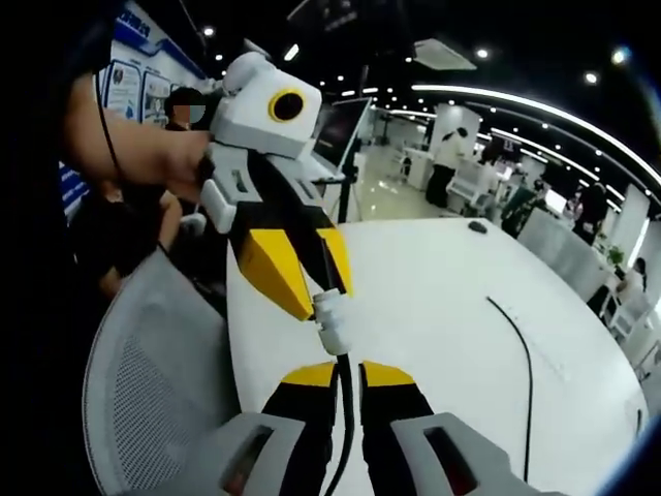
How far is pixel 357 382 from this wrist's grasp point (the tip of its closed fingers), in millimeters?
191

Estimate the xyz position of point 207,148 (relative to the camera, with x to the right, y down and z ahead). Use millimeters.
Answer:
(-95, -78, 121)

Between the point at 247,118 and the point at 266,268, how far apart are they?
0.345 ft

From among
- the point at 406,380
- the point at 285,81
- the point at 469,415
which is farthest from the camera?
the point at 469,415

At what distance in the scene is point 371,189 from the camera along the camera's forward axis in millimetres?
3618

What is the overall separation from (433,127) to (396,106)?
1210mm

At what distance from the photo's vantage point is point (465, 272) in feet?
1.772

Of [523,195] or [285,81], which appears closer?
[285,81]

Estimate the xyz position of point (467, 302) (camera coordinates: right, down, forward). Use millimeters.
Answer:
(296, 104, 441)

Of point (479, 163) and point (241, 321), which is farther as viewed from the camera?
point (479, 163)

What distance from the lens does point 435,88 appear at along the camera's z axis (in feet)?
11.989

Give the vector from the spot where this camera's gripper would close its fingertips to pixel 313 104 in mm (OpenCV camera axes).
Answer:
(-24, -178, 12)

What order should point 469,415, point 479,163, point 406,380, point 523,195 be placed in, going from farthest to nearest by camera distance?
point 479,163 > point 523,195 > point 469,415 > point 406,380

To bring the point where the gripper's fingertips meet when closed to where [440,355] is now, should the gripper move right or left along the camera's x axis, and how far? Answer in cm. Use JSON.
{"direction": "right", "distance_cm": 16.8}

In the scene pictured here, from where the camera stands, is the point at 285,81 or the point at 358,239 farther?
the point at 358,239

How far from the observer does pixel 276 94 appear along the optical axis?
115mm

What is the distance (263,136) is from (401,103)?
6.483 meters

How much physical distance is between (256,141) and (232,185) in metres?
0.051

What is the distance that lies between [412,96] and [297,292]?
651.1cm

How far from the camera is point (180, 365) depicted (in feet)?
0.639

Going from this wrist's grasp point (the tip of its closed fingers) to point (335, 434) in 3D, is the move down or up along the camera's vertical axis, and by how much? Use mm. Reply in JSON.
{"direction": "down", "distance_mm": 158}

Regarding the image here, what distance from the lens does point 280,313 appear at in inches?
14.26

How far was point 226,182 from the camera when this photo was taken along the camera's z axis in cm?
10.9

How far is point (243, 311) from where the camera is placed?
0.352 meters

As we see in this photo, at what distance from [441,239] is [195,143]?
72.6cm

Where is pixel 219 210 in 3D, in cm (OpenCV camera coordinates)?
(-6.6, -2.6, 10.4)

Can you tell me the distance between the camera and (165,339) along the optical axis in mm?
191
